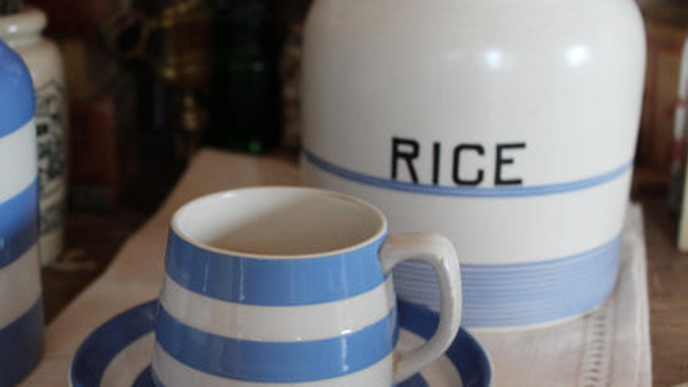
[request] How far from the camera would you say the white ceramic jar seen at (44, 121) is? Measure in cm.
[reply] About 75.1 centimetres.
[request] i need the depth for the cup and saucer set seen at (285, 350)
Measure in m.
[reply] About 0.546 metres from the camera.
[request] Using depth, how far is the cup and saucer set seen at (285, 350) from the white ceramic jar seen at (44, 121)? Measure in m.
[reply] It's about 0.254 metres.
